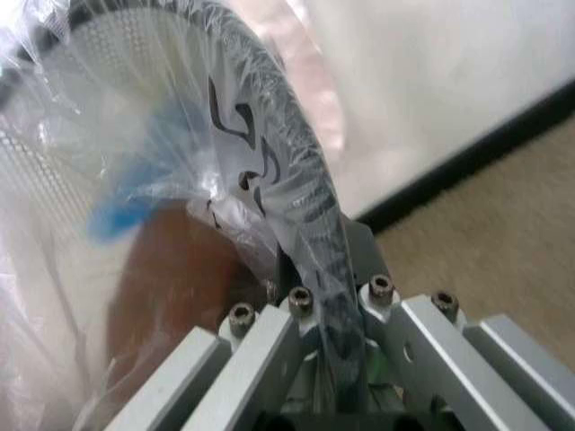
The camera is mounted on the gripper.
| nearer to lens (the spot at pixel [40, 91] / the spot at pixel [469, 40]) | spot at pixel [40, 91] |
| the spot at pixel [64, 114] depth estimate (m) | 0.15 |
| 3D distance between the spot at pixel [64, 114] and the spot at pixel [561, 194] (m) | 0.59 |
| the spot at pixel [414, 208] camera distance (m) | 0.52 |
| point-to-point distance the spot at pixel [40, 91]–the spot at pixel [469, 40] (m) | 0.48 |
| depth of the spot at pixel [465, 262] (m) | 0.45 |
